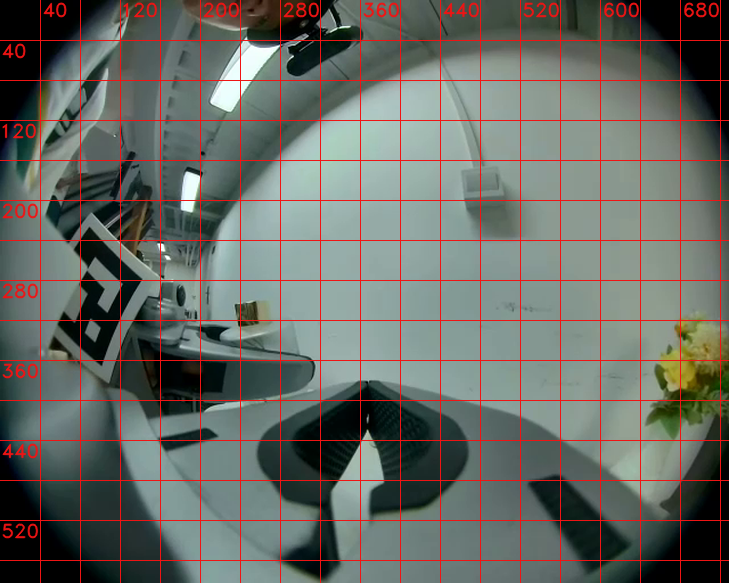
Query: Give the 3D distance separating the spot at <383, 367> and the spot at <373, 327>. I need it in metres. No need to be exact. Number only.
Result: 0.11
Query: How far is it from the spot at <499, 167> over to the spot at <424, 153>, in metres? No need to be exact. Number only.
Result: 0.21
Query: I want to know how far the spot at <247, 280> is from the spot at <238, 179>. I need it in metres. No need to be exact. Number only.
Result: 1.63
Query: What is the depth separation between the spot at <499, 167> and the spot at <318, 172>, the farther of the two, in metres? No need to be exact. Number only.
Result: 0.34
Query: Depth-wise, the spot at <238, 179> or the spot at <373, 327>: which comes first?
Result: spot at <373, 327>
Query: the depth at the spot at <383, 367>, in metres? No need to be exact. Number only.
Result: 0.44
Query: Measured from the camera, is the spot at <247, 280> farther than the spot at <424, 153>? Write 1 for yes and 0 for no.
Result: 1
